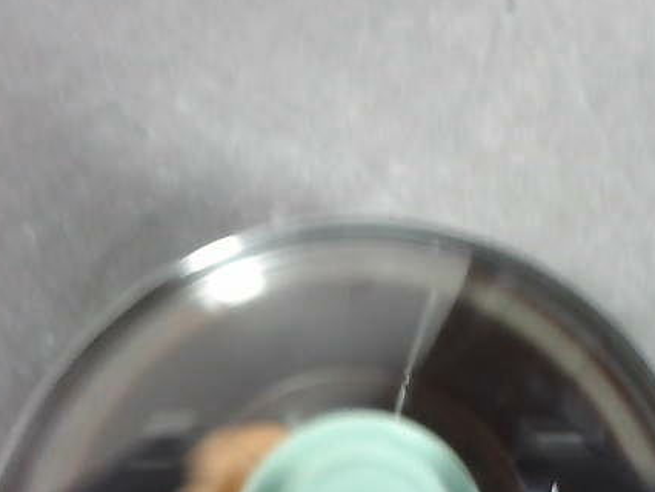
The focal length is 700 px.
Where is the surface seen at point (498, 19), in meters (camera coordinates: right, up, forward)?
(0.096, 0.127, 0.394)

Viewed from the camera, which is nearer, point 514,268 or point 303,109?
point 514,268

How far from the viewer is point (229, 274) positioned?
174 millimetres

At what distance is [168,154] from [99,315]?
89 mm

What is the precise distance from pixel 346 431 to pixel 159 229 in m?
0.236

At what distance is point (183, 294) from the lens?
0.170m

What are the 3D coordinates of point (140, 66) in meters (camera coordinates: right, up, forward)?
(-0.099, 0.095, 0.383)

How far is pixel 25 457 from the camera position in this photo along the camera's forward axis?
6.03 inches

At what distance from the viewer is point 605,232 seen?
13.17 inches

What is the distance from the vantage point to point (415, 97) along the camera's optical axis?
37.2 cm

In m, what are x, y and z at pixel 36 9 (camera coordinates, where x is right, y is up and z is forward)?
(-0.160, 0.130, 0.401)

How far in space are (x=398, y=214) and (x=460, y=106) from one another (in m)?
0.073

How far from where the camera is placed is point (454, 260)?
182 mm

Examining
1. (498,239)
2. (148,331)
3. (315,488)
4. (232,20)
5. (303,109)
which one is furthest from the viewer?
(232,20)

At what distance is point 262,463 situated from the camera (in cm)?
12.3

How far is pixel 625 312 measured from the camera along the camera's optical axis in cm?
31.6

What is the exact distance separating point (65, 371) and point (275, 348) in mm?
50

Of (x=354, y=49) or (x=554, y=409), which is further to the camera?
(x=354, y=49)

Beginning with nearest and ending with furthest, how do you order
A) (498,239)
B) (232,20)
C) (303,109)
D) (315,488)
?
(315,488)
(498,239)
(303,109)
(232,20)

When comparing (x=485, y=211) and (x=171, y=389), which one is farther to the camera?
(x=485, y=211)

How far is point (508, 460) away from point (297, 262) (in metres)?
0.073

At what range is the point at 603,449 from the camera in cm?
16.3

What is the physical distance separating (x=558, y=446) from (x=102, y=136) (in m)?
0.312
